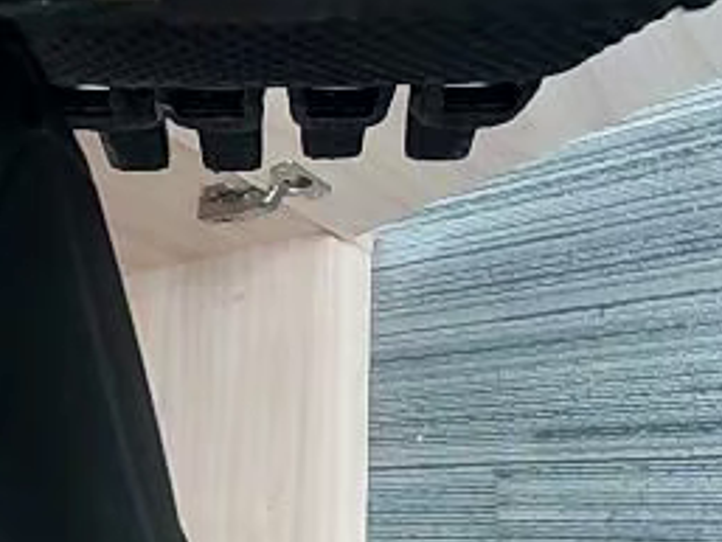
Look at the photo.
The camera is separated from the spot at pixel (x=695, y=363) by 0.636m.
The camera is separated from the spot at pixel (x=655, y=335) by 0.657m.
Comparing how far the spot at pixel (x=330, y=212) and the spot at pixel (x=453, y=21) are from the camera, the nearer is the spot at pixel (x=453, y=21).
